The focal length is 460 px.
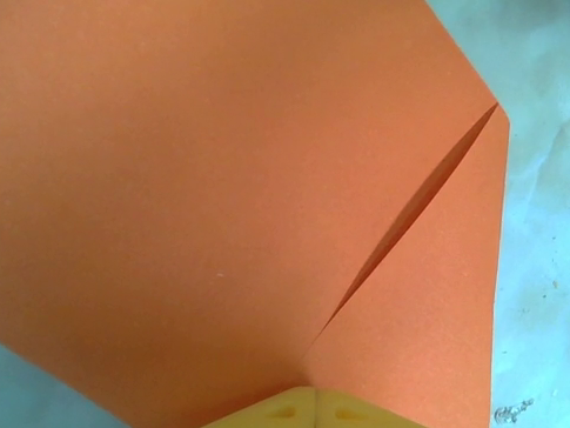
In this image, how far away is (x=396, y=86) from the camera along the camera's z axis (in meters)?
0.091

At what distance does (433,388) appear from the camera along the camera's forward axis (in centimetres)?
10.1

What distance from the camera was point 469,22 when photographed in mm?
94

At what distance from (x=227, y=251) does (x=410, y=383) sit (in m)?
0.052

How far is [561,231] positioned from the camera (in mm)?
108

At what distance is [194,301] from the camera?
0.273ft

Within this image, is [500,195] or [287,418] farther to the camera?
[500,195]

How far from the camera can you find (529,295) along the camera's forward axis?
0.107 meters

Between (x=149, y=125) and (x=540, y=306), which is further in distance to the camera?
(x=540, y=306)

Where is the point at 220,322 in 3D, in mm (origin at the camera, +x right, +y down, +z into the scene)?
(-12, 20, 85)

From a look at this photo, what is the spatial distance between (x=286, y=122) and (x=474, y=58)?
43mm

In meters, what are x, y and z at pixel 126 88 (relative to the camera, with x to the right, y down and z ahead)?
(-0.025, -0.020, 0.077)

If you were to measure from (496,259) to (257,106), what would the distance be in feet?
0.209

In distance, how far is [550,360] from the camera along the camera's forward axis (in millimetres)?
112

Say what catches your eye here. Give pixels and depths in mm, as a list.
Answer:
- orange paper (180, 169): 80 mm

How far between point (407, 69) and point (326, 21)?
19 mm

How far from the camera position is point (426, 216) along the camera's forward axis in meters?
0.096
